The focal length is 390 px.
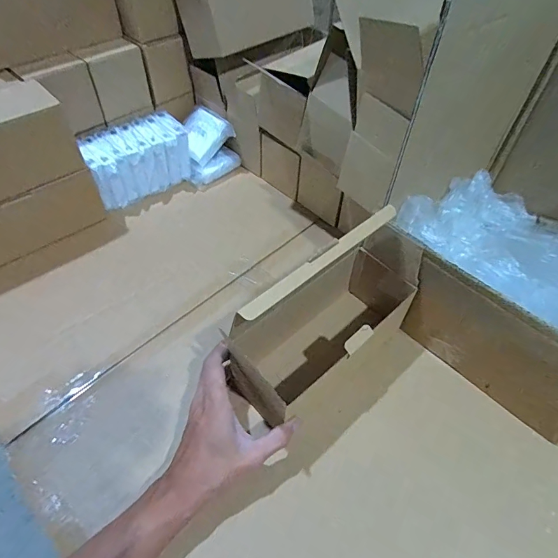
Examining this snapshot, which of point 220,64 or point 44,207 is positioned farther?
point 220,64

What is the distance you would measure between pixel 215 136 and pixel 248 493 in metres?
0.57

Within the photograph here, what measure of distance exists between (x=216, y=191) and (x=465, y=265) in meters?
0.44

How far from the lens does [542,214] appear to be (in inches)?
23.17

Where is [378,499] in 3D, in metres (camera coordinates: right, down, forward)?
(0.104, 0.229, 0.405)

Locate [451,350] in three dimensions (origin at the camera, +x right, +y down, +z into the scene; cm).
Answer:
(21.5, 9.0, 48.7)

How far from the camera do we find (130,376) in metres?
0.48

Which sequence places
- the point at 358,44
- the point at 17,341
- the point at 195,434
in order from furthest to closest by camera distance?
the point at 17,341
the point at 358,44
the point at 195,434

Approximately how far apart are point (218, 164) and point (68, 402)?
47.1 cm

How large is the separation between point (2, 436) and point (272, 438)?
0.30 meters

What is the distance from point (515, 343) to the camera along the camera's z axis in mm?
415

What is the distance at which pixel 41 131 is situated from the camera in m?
0.52

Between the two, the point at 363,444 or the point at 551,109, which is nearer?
the point at 363,444

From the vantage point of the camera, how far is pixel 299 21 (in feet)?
2.25

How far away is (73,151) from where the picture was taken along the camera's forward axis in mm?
569

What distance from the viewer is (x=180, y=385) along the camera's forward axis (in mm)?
474

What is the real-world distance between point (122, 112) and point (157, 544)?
64.3cm

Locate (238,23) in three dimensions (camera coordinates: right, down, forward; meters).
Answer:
(-0.065, -0.410, 0.625)

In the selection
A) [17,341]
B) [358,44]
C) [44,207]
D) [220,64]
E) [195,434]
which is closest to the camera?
[195,434]

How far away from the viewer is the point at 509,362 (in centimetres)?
43.2

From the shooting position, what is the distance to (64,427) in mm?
436

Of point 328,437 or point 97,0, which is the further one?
point 97,0

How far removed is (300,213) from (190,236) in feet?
0.64
